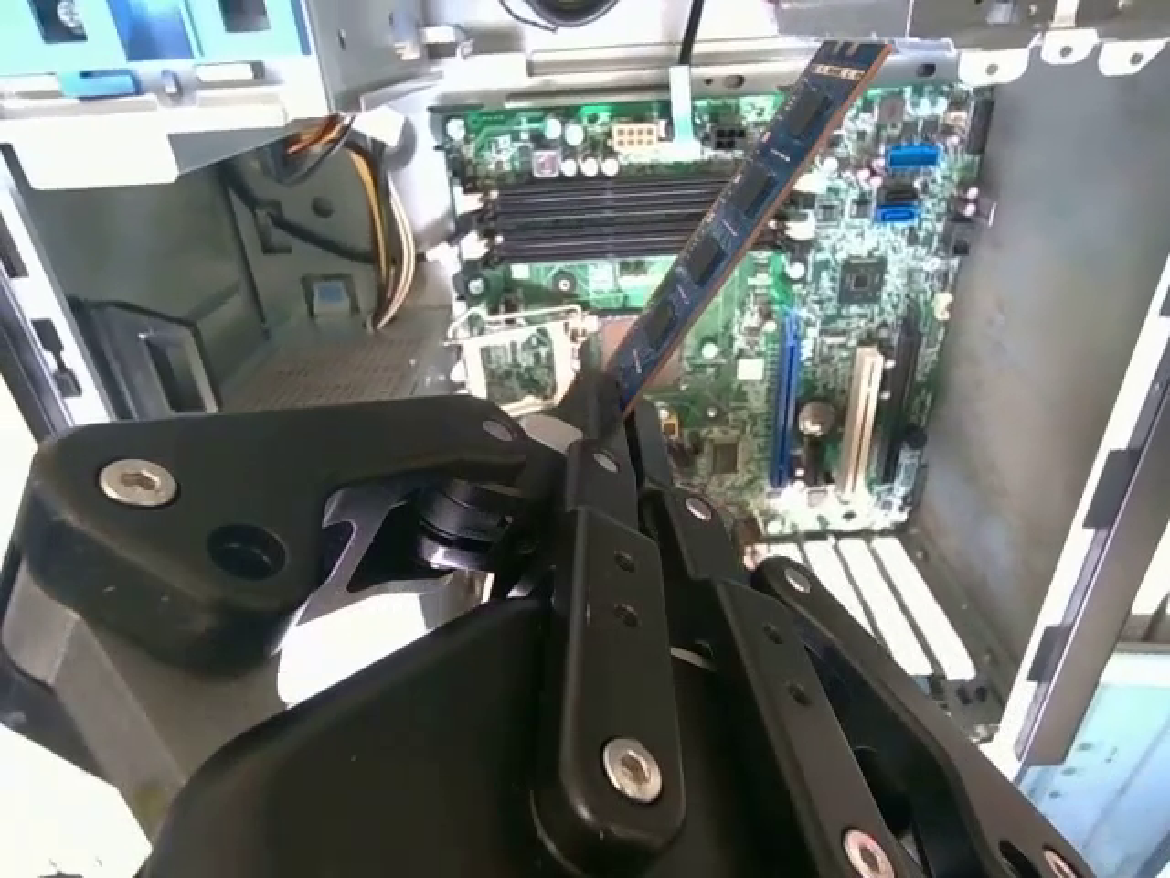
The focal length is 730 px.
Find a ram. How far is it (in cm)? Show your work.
Location: (741, 220)
Edge pixels: (617, 380), (860, 43)
Size in the image = √((860 - 617)² + (380 - 43)²) = 415 px
Real size ≈ 7.9 cm
Distance from the camera = focal length × real size / size in the image = 730 × 7.9 / 415 = 13.9 cm
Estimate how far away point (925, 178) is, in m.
0.330
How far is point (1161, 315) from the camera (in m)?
0.206
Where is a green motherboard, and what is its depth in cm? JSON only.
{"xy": [841, 275], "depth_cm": 35.2}
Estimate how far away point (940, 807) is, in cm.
8.2
